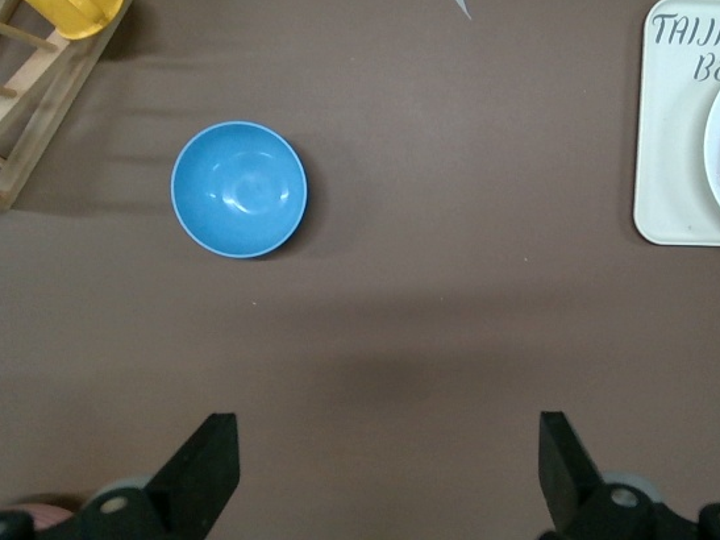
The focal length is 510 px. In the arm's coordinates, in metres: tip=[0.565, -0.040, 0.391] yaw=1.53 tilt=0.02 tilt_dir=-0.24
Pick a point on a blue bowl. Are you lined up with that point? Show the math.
Blue bowl: at (238, 185)
Going straight down, the gripper lands at: (414, 249)
Offset right in the image ≈ -0.184 m
Offset up in the image ≈ 0.075 m
Image right, in the arm's axes = (cos(yaw), sin(yaw)) = (cos(1.53), sin(1.53)) = (0.041, 0.999)
Image up, in the arm's axes = (-sin(yaw), cos(yaw)) = (-0.999, 0.041)
Move = offset right × image right + offset up × image up = -0.184 × (0.041, 0.999) + 0.075 × (-0.999, 0.041) = (-0.082, -0.181) m
Target = tip + move = (0.565, -0.040) + (-0.082, -0.181) = (0.483, -0.221) m
Length of the move = √((-0.082)² + (-0.181)²) = 0.199 m
Lined up (within 0.02 m)? 0.199 ≥ 0.02, so no
